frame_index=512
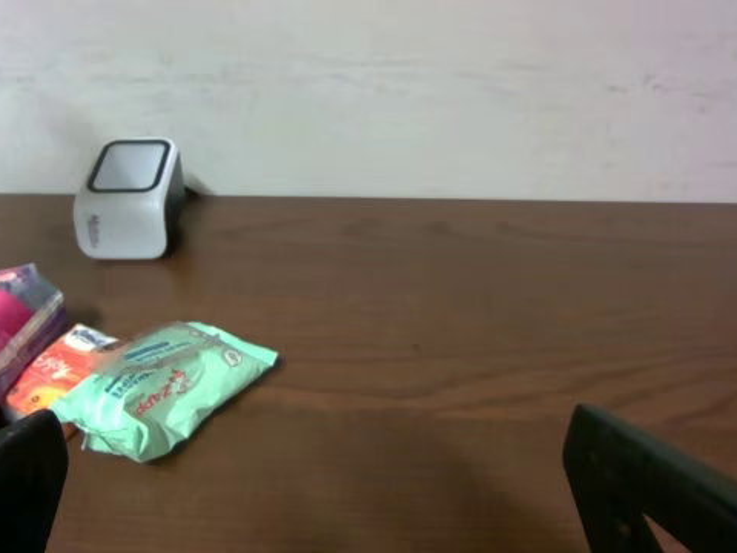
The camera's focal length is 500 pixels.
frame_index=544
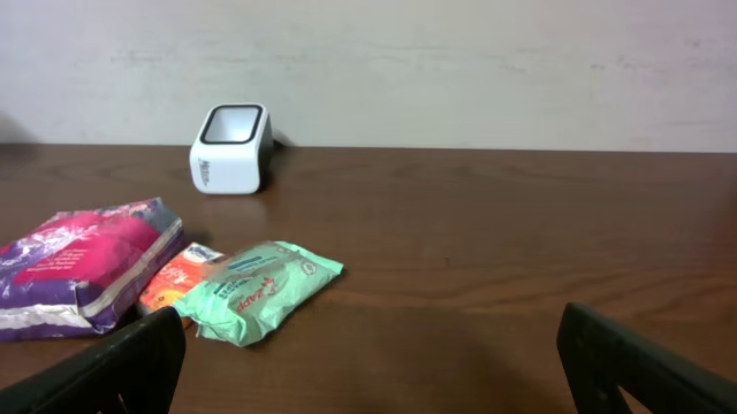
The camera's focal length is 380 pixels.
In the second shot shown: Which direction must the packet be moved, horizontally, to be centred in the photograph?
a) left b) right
b
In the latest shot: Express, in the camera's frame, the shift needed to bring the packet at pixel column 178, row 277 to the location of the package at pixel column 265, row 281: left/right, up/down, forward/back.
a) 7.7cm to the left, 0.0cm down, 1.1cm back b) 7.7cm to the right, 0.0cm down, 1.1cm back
b
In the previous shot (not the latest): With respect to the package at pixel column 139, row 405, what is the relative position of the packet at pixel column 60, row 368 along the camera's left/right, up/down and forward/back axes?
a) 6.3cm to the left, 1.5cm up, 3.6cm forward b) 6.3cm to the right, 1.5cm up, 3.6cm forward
a
